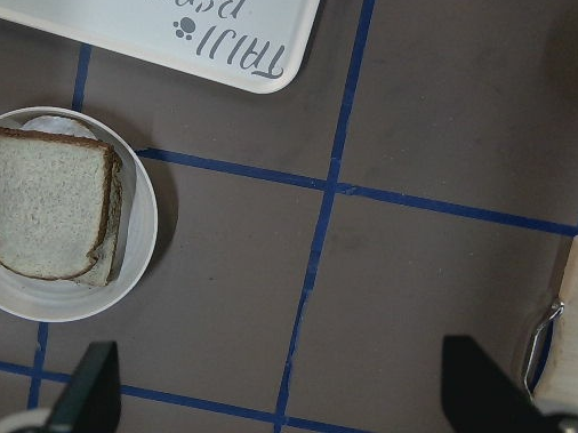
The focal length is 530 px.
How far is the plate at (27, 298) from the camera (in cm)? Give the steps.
Physical size ≈ 20.2 cm
Edges: (48, 107), (48, 321)
Size in the image = 321 - 107 = 214 px
Distance from the camera = focal length × physical size / size in the image = 530 × 20.2 / 214 = 50.0 cm
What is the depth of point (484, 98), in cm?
48.2
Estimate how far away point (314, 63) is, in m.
0.482
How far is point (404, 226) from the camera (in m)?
0.499
